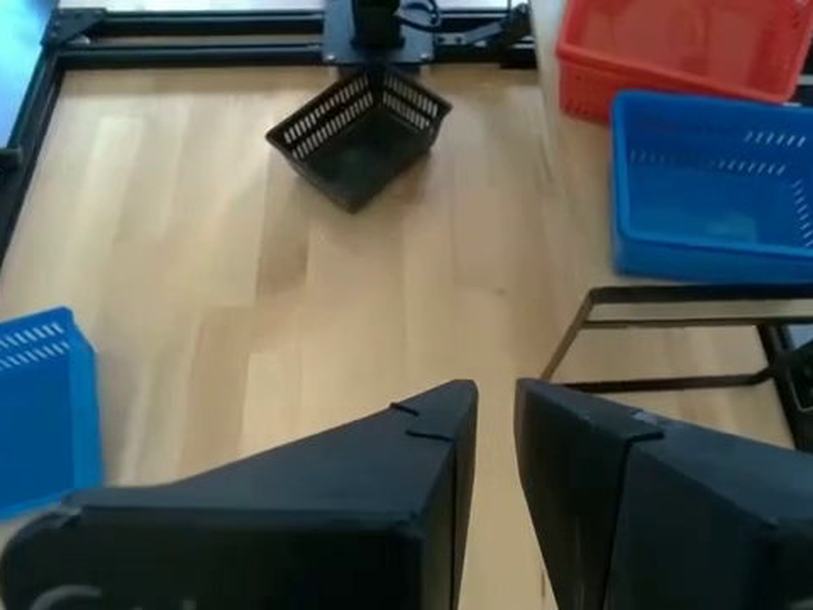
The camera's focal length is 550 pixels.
relative position of the red basket near <708, 48> wrt fingertips in gripper coords Right 0.191 m, up 0.101 m, forward 0.364 m.
Determine how far the end effector tips are from the blue basket near <747, 205>. 0.369 m.
